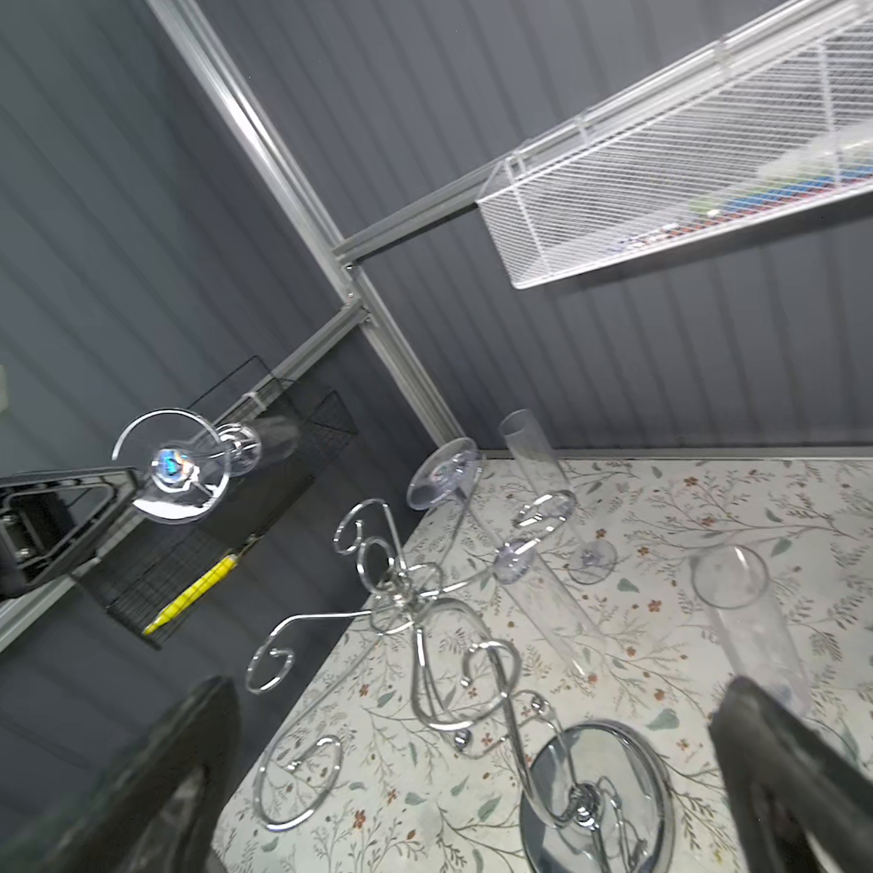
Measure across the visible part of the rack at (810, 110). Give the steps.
Real size: about 16.7 cm
Edges: (702, 49), (752, 224)
Size in pixels = sqrt((752 - 702)^2 + (224 - 49)^2) = 182 px
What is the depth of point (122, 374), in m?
0.675
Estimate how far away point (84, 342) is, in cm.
64.7
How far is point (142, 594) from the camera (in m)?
0.652
